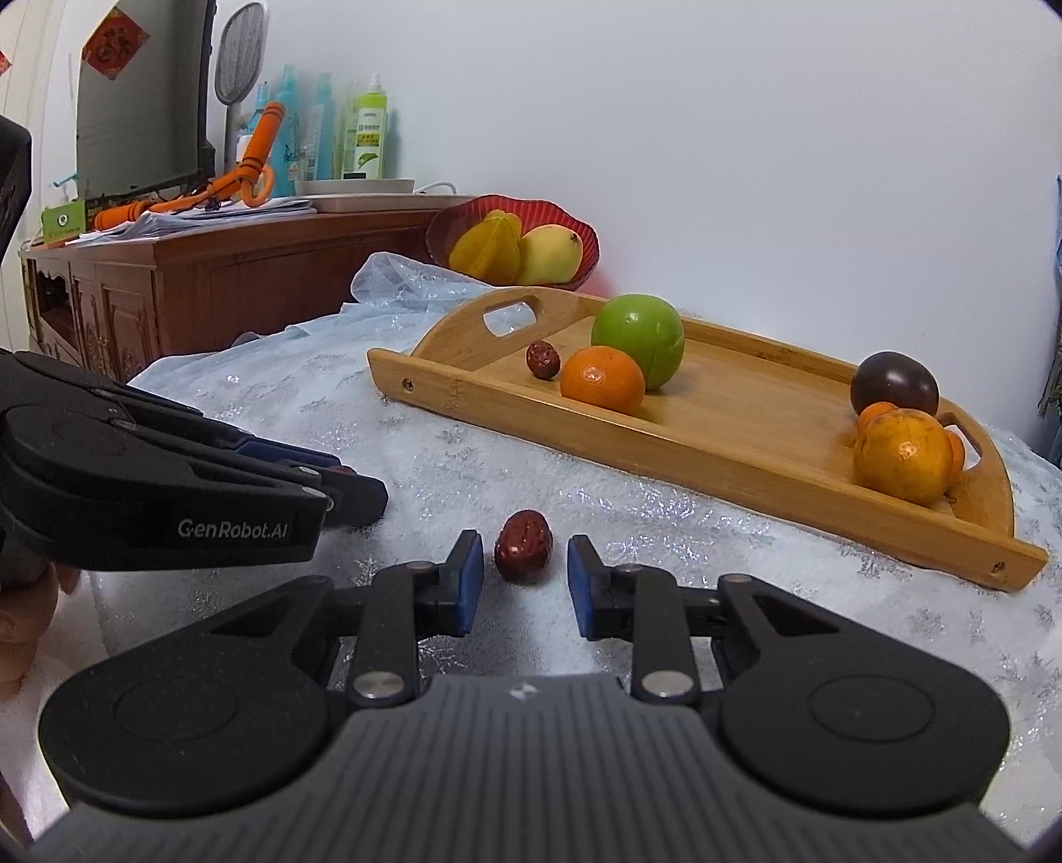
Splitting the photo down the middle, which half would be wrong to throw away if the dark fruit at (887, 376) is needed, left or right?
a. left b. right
b
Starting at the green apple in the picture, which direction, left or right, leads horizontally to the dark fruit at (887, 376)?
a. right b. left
a
